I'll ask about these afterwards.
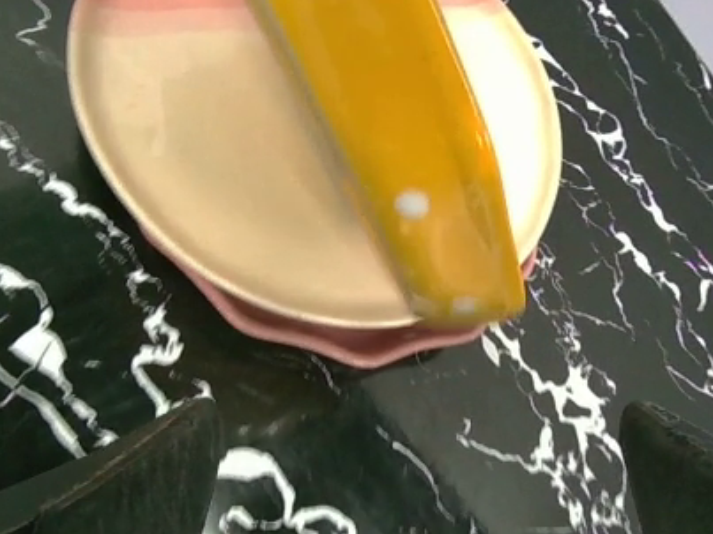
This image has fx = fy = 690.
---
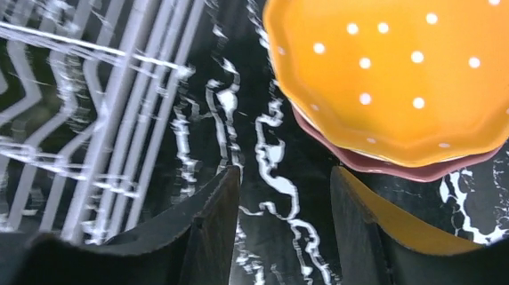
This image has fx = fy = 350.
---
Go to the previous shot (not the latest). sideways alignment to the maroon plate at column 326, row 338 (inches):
1.6 to the left
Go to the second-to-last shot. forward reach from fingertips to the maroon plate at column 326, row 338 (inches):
3.7
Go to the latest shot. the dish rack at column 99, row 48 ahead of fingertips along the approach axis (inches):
7.3
